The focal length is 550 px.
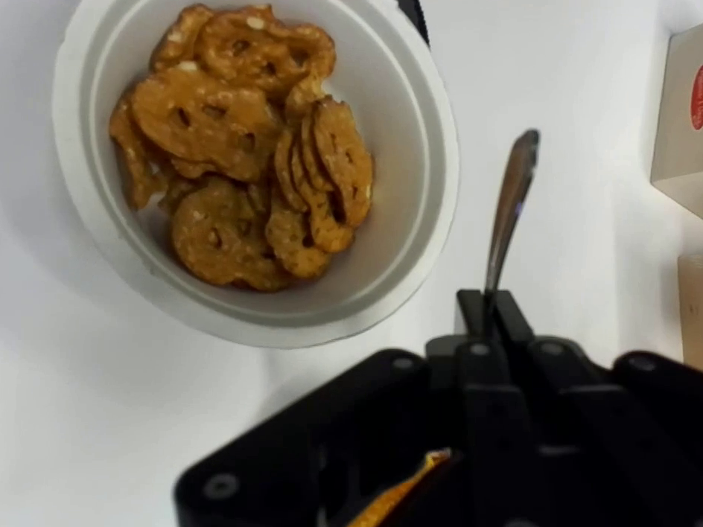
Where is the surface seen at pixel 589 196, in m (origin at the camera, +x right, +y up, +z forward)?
(0.165, 0.047, 0.371)

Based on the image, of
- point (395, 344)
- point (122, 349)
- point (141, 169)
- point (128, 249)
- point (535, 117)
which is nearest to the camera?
point (128, 249)

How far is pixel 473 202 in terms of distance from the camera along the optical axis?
32.0 centimetres

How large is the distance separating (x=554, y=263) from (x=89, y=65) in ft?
0.927

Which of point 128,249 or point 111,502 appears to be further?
point 111,502

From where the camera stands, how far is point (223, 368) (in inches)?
9.65

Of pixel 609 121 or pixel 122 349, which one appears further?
pixel 609 121

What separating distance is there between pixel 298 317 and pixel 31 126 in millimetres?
126

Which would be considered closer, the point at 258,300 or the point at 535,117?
the point at 258,300

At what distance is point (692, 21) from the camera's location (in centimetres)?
44.9

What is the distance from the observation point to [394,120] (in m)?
0.249

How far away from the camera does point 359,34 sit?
0.764 feet

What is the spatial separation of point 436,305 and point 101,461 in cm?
17.5

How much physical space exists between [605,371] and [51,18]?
9.34 inches

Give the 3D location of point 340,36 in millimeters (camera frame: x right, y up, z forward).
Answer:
(-4, 97, 235)

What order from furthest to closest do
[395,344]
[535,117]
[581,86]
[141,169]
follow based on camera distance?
1. [581,86]
2. [535,117]
3. [395,344]
4. [141,169]

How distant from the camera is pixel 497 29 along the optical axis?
0.339m

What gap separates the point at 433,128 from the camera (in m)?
0.240

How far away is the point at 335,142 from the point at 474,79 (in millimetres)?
142

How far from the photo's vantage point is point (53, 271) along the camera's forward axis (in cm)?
21.8

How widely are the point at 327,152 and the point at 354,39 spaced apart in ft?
0.188

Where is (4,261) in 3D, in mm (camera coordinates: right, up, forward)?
(-128, 1, 211)

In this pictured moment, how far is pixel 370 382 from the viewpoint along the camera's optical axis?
0.113 meters
